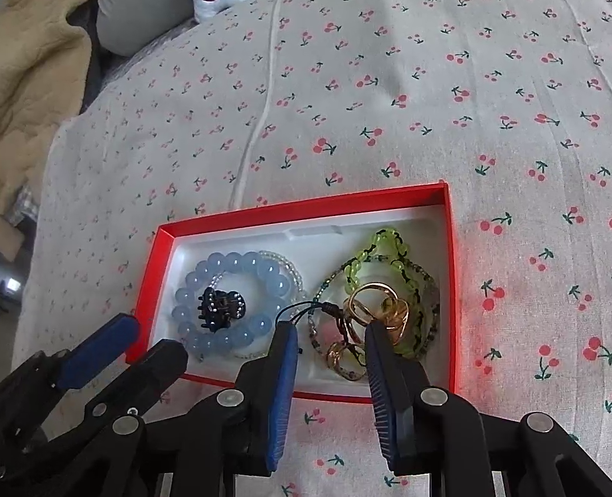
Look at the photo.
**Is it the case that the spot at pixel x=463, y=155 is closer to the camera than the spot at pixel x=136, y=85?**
Yes

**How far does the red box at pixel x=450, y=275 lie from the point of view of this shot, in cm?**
Approx. 12.3 centimeters

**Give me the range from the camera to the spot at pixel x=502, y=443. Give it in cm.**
Approx. 5.9 centimeters

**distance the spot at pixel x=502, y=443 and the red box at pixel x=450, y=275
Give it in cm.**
Approx. 7.3 centimeters

